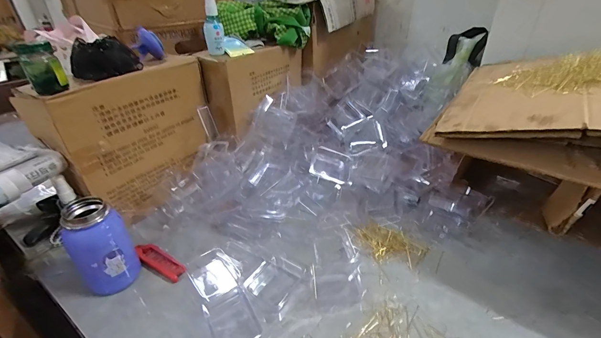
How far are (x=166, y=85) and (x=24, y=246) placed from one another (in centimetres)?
40.7

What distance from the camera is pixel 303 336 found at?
0.401 meters

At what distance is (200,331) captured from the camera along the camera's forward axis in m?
0.404

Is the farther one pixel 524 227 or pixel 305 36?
pixel 305 36

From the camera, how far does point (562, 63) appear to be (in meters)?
0.516

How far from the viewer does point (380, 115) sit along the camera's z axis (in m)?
0.692

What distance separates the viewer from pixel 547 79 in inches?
19.95

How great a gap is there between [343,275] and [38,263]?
0.543 metres

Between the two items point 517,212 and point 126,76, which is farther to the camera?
point 517,212

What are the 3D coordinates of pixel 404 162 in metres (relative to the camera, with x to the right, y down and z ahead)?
(0.216, -0.013, 0.624)

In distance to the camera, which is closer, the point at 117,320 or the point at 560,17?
the point at 117,320

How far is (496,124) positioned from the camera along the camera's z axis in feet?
1.404

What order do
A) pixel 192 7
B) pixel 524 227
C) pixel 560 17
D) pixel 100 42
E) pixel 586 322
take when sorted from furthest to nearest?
1. pixel 192 7
2. pixel 560 17
3. pixel 524 227
4. pixel 100 42
5. pixel 586 322

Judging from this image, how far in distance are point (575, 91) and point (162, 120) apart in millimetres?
701

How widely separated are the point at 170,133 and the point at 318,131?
0.329 metres

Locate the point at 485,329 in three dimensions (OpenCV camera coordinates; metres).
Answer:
(0.247, 0.215, 0.403)

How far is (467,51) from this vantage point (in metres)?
0.797

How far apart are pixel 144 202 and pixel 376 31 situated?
892 mm

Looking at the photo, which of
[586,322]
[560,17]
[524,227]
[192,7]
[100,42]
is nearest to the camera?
[586,322]

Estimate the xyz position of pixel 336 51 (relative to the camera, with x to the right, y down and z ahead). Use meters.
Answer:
(0.108, -0.354, 0.904)

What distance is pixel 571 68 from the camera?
0.493 m

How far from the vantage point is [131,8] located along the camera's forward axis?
0.729m

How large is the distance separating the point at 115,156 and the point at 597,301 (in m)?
0.793
